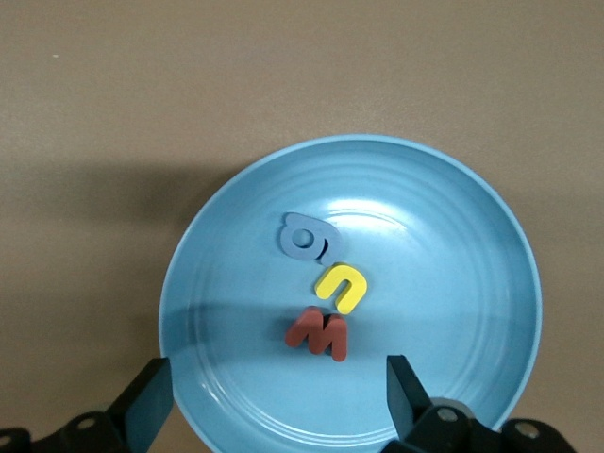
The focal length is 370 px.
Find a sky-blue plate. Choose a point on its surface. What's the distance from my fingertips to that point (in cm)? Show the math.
Where the fingertips would meet: pixel (279, 360), depth ~ 16.4 cm
Sky-blue plate: pixel (473, 236), depth ~ 19.3 cm
Forward = object depth - fingertip depth = 19.3 - 16.4 = 2.9 cm
Right of the fingertips ~ 10.1 cm
Down from the fingertips ~ -5.5 cm
Total distance = sqrt(forward**2 + right**2 + down**2) = sqrt(2.9**2 + 10.1**2 + (-5.5)**2) = 11.9 cm
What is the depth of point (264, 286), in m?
0.198
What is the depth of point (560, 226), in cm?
21.2
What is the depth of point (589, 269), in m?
0.217
